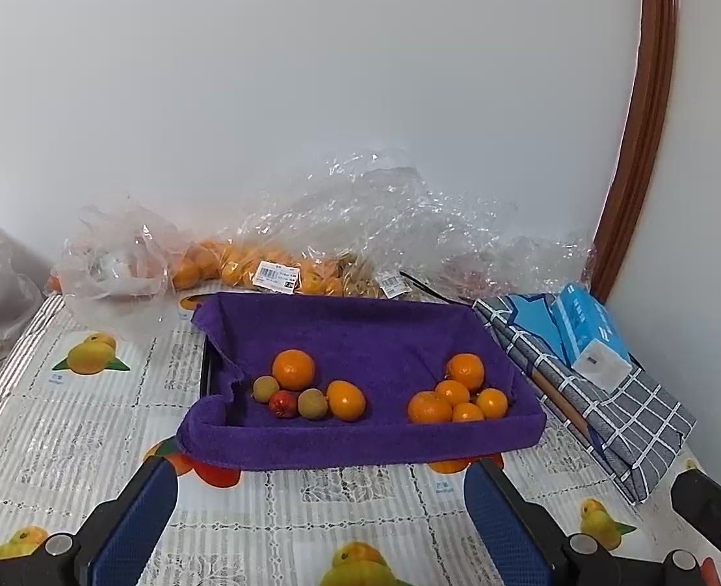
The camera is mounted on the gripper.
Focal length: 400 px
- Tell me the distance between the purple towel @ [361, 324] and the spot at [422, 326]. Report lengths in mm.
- 81 mm
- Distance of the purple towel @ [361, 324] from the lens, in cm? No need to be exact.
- 49 cm
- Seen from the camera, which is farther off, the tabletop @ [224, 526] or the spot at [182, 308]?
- the spot at [182, 308]
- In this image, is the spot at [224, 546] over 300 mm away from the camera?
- nope
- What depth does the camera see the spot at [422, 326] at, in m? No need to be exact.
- 0.51 m
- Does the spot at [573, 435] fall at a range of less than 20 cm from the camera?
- nope
